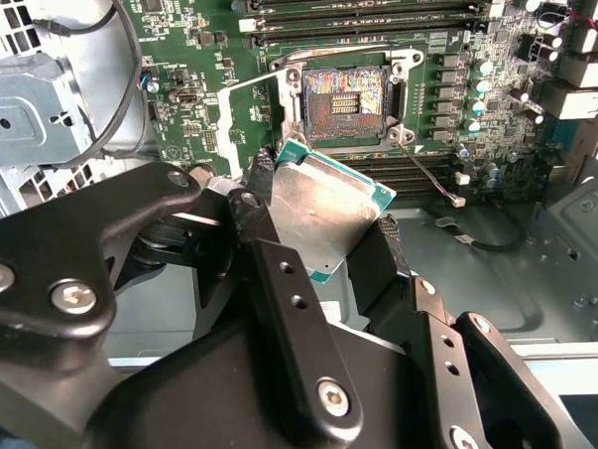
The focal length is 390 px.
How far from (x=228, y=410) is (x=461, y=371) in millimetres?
54

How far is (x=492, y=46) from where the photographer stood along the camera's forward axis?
25.9 centimetres

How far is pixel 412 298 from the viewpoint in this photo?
4.40 inches

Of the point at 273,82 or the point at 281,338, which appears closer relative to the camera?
the point at 281,338

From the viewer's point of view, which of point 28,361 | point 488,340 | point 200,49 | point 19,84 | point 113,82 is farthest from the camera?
point 113,82

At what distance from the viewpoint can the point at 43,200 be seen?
25.9cm

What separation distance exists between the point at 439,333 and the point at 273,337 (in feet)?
0.152

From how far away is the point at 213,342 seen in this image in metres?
0.072

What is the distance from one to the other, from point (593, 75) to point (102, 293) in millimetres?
296

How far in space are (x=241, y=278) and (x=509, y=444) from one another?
0.072 meters

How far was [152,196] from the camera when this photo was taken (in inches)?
3.81

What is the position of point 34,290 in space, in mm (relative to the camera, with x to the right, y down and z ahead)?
(-41, 10, 60)

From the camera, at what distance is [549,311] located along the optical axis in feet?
0.770

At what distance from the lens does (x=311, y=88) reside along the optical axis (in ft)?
0.889

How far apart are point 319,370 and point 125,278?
0.207ft

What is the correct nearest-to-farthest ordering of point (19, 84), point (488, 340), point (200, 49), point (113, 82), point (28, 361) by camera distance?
point (28, 361) < point (488, 340) < point (19, 84) < point (200, 49) < point (113, 82)

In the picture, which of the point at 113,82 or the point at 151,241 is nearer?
the point at 151,241

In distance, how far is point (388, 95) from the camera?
0.276 metres

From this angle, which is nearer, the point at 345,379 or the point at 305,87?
the point at 345,379

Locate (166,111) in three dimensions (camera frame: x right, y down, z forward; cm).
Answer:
(-9.7, -8.2, 28.4)

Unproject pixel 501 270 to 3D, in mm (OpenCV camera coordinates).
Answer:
(138, 31, 268)

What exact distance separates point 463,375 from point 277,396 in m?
0.044

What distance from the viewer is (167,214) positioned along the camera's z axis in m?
0.102
